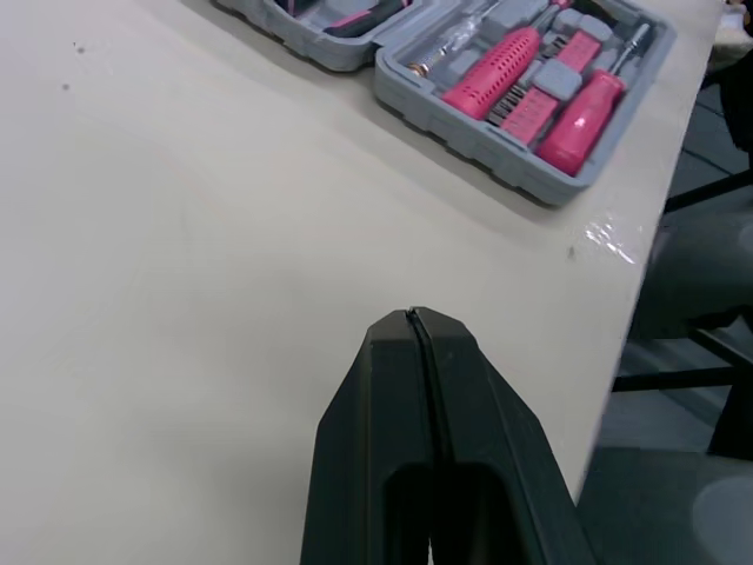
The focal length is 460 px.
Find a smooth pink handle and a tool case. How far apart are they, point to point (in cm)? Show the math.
Smooth pink handle: pixel (568, 144), depth ≈ 21.3 cm
Tool case: pixel (401, 40), depth ≈ 22.7 cm
Gap across the image ≈ 9.5 cm
Depth gap = 22.7 − 21.3 = 1.4 cm
Total distance = √(gap across the image² + depth gap²) = √(9.5² + 1.4²) = 9.6 cm
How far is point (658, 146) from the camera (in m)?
0.26
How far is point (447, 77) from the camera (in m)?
0.23
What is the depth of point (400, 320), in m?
0.09
